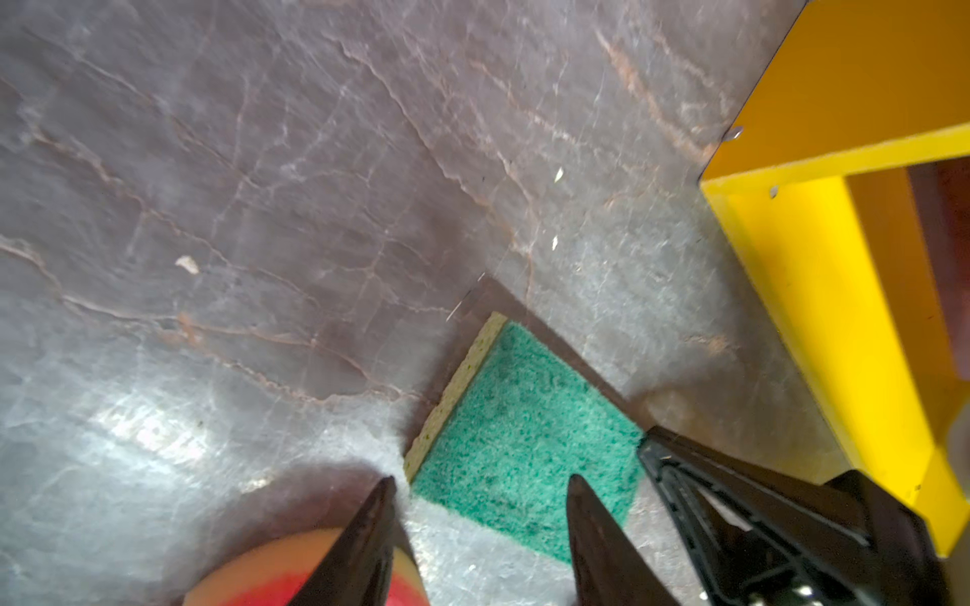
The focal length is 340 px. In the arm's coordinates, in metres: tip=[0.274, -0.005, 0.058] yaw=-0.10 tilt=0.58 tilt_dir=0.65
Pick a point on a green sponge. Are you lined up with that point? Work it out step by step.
Green sponge: at (533, 427)
Going straight down, the gripper lands at: (438, 443)
Gap right in the image ≈ 0.041 m
Gap up in the image ≈ -0.003 m
Image right, in the arm's axes = (cos(yaw), sin(yaw)) = (cos(-0.10), sin(-0.10)) = (0.995, -0.100)
Image up, in the arm's axes = (-sin(yaw), cos(yaw)) = (0.100, 0.995)
Move = gap right * image right + gap up * image up = 0.041 * (0.995, -0.100) + (-0.003) * (0.100, 0.995) = (0.040, -0.007) m
Goal = tip + move = (0.274, -0.005) + (0.040, -0.007) = (0.314, -0.012) m
Distance to move = sqrt(0.040^2 + (-0.007)^2) = 0.041 m
Lined up (within 0.02 m)? 0.041 >= 0.02, so no
